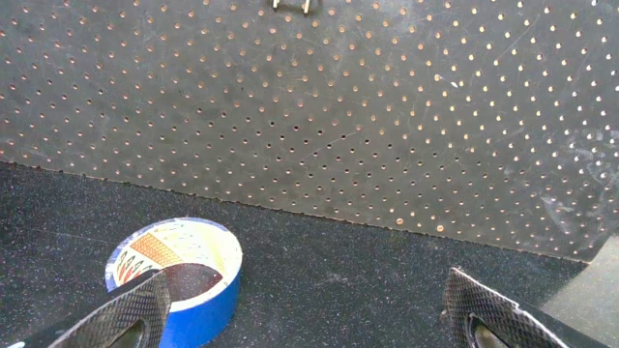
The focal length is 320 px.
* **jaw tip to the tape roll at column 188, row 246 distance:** 18.8 cm
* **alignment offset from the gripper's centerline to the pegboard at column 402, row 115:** right 9.3 cm and down 2.6 cm
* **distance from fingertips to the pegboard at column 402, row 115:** 26.6 cm
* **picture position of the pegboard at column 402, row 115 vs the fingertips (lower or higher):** higher
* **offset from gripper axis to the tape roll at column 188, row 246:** left 10.0 cm and down 9.8 cm
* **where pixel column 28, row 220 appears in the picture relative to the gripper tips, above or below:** above
